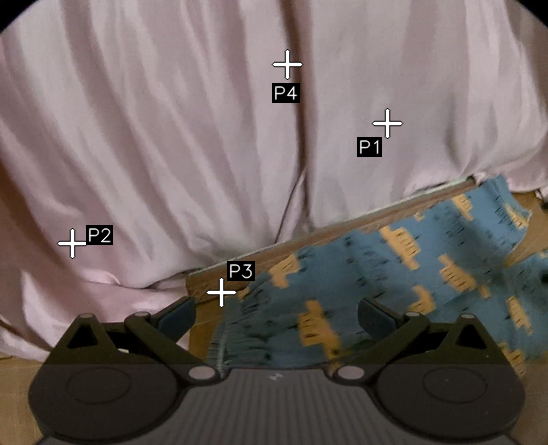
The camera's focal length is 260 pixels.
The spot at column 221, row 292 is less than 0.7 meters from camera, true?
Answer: Yes
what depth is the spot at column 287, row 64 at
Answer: The camera is 0.188 meters from the spot at column 287, row 64.
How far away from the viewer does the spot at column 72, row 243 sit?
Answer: It's 0.204 meters away.
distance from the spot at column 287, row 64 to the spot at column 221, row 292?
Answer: Close to 0.276 meters.
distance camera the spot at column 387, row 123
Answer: 0.266 meters or so.
